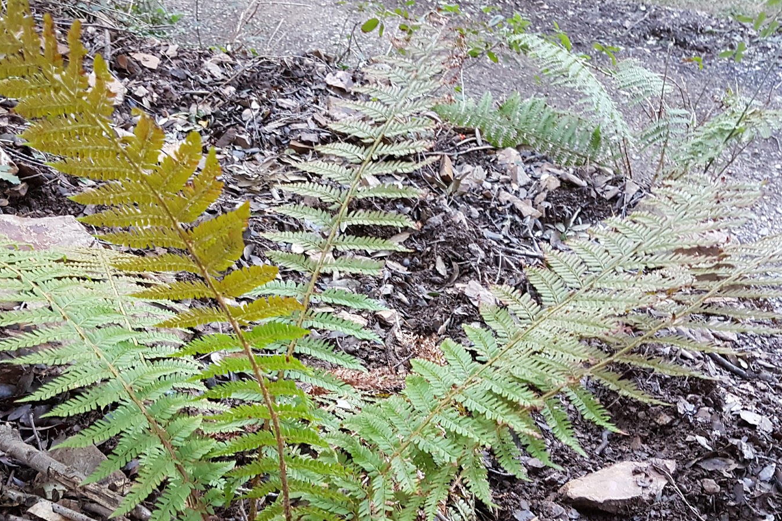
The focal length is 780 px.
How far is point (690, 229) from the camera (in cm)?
73.0
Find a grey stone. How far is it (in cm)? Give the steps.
Pixel: (618, 486)
Edges: (563, 498), (675, 470)
Apparent size = √((675 − 563)² + (498 − 470)²) = 115 px
Physical size ≈ 12.0 cm
Depth = focal length × physical size ÷ apparent size = 780 × 12.0 ÷ 115 = 81.4 cm
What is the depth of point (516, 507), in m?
0.81
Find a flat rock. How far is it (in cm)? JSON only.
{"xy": [28, 228], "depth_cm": 88.3}
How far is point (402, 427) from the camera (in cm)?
66.5
